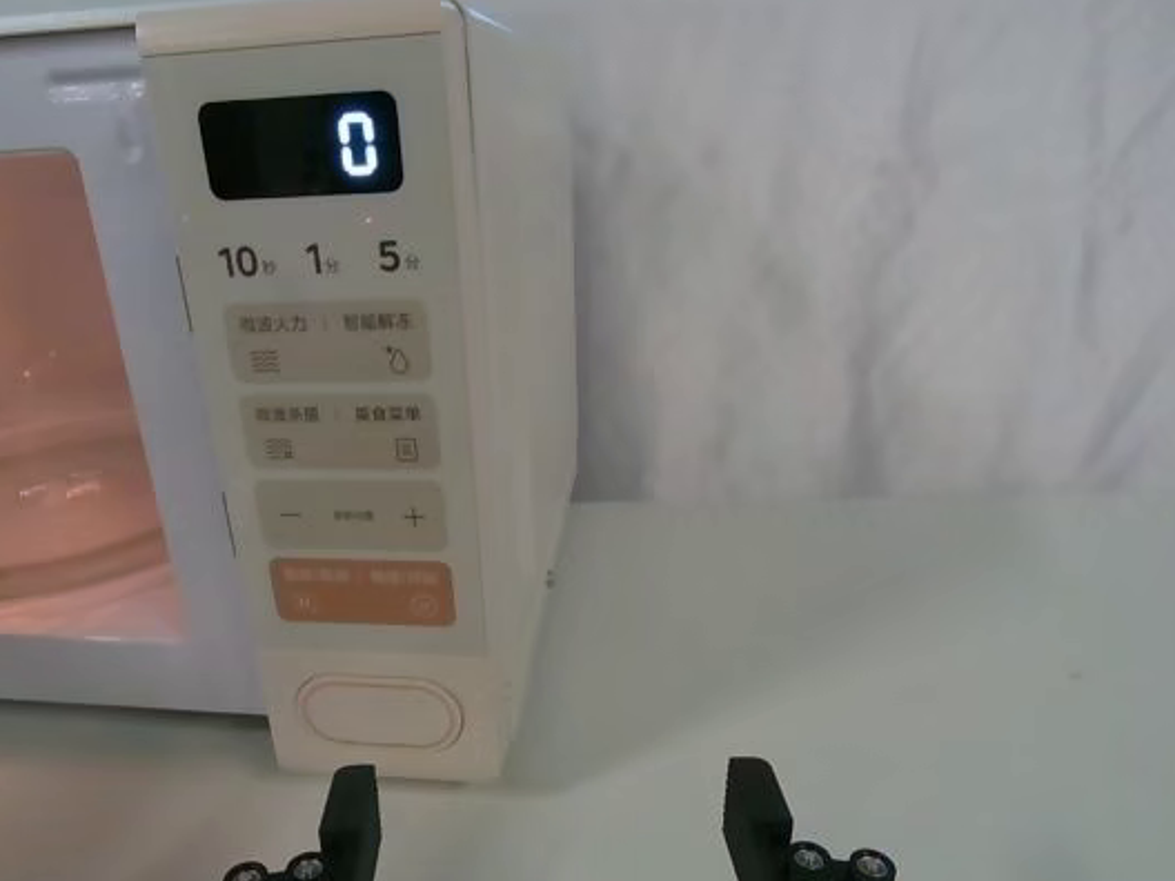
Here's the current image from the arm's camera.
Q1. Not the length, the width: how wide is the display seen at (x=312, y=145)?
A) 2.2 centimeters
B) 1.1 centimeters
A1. A

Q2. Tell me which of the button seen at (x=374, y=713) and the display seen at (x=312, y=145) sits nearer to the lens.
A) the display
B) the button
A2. A

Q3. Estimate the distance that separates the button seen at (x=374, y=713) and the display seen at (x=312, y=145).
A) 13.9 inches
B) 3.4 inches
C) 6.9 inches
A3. C

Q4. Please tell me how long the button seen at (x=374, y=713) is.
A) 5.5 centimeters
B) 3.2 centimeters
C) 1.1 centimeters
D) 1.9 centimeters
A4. A

